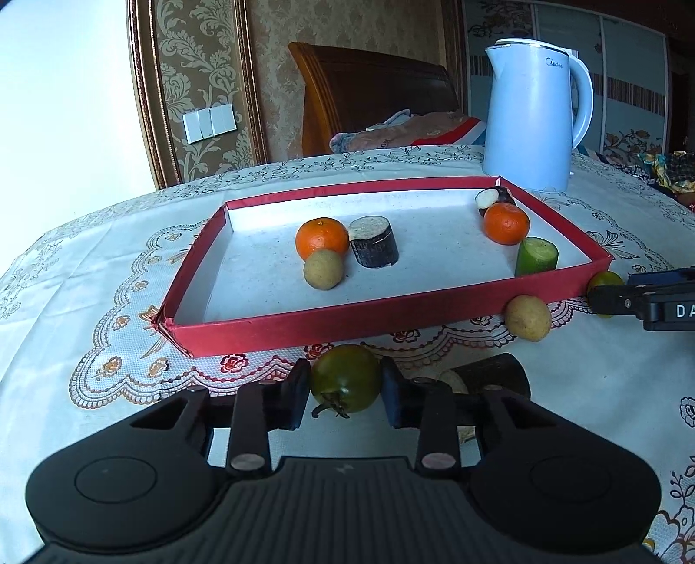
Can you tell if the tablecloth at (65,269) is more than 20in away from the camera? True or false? False.
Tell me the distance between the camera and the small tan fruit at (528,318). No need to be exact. ~7in.
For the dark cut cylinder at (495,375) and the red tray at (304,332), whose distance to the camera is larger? The red tray.
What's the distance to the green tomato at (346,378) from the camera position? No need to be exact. ~5in.
